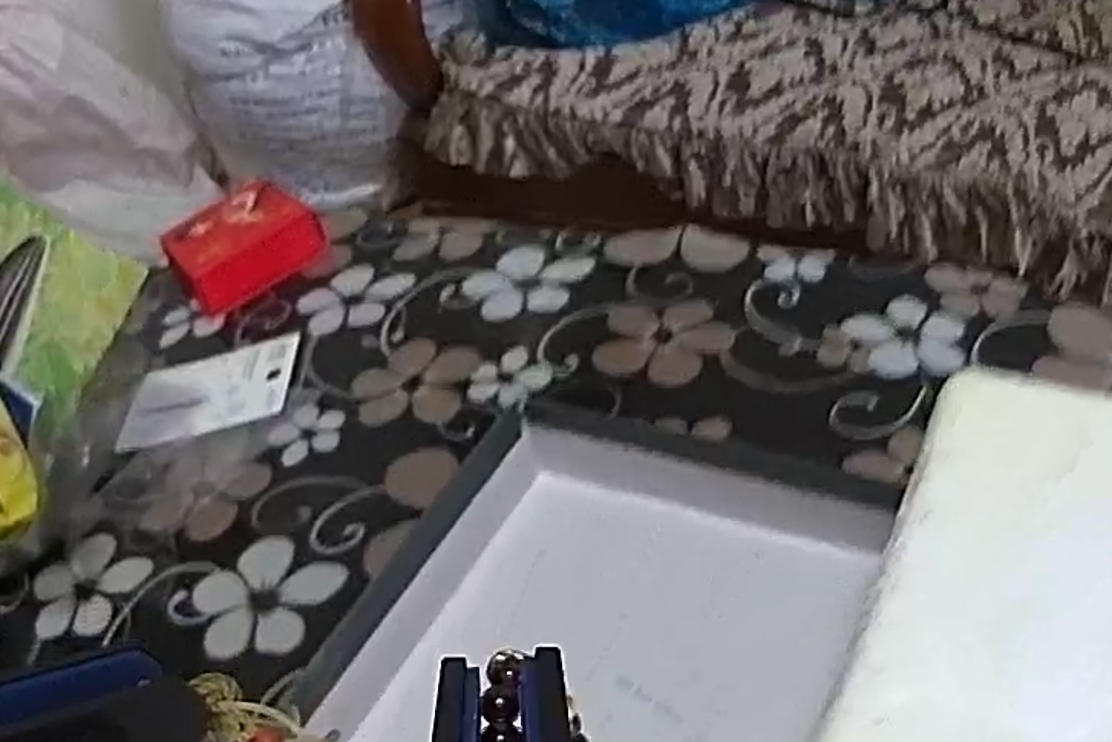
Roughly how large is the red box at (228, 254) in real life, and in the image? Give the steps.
True size ≈ 9.1 cm
Endpoints: (186, 281), (306, 206)
Size in the image = √((306 − 186)² + (281 − 206)²) = 142 px
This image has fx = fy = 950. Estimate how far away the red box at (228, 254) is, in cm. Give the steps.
Distance = focal length × true size / size in the image = 950 × 9.1 / 142 = 60.9 cm
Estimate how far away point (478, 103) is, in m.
0.985
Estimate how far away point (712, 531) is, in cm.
36.2
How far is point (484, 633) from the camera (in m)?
0.356
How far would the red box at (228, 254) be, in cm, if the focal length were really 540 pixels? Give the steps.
Distance = focal length × true size / size in the image = 540 × 9.1 / 142 = 34.6 cm
